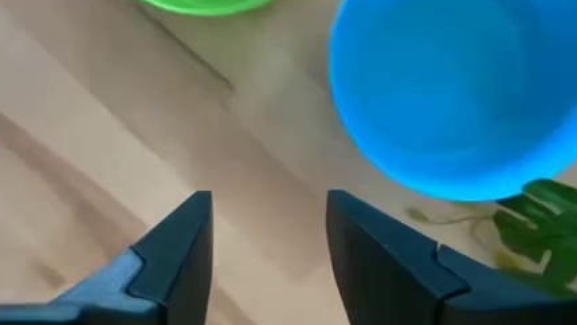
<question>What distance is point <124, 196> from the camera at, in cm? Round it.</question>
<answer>24 centimetres</answer>
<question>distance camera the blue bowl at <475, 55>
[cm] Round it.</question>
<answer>23 centimetres</answer>
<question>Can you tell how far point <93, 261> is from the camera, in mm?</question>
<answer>238 millimetres</answer>
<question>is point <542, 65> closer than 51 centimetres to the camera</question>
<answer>yes</answer>
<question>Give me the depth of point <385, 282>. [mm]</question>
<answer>80 millimetres</answer>
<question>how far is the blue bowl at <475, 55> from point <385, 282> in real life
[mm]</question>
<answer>189 millimetres</answer>
